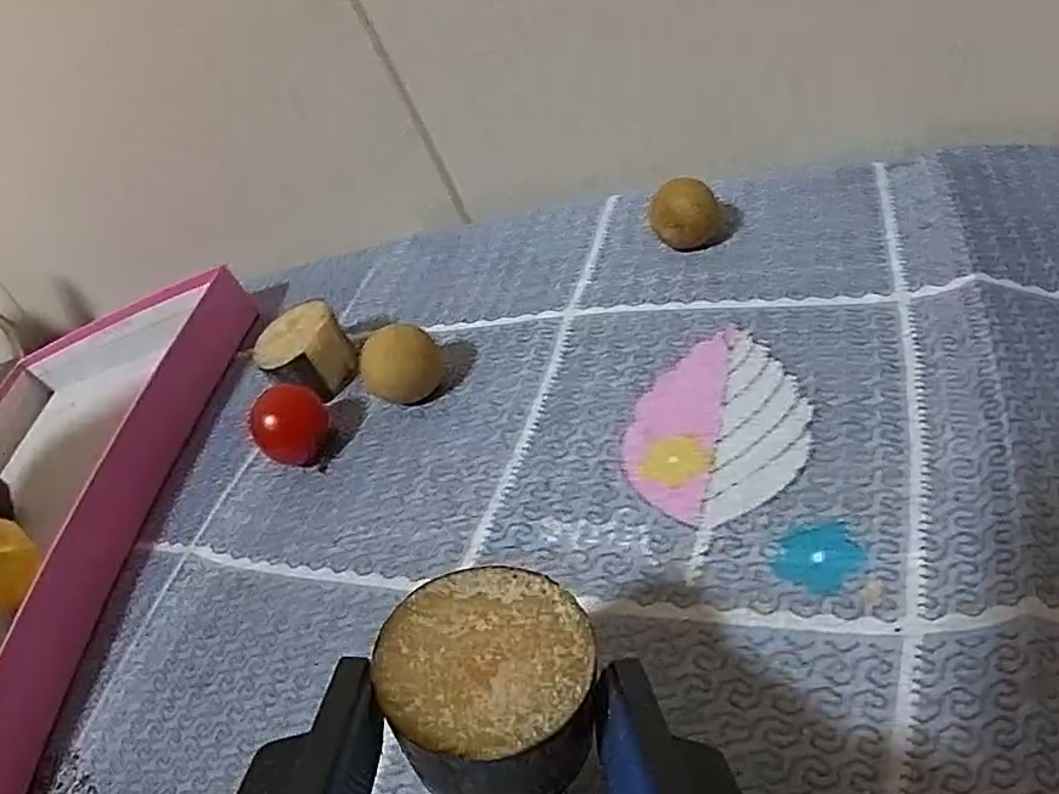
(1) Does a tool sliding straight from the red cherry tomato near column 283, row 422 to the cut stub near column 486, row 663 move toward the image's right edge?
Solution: Yes
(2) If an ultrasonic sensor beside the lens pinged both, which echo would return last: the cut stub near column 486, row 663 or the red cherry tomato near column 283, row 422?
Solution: The red cherry tomato
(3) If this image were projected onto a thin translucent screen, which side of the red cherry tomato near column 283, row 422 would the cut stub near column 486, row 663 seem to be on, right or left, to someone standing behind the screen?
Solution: Left
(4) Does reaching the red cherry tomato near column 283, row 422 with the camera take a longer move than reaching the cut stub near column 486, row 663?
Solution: Yes
